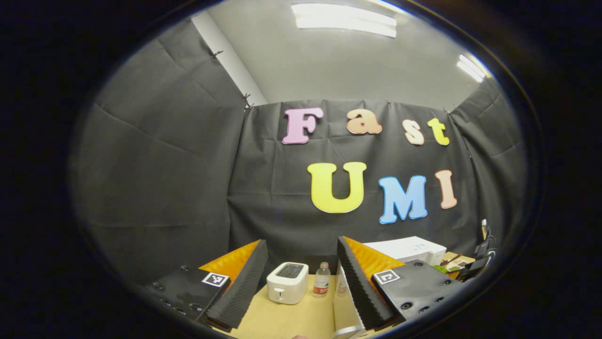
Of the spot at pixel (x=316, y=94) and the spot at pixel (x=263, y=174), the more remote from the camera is the spot at pixel (x=316, y=94).
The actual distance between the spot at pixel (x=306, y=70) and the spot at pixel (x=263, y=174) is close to 2138mm.
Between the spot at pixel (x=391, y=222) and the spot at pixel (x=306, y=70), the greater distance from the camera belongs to the spot at pixel (x=306, y=70).
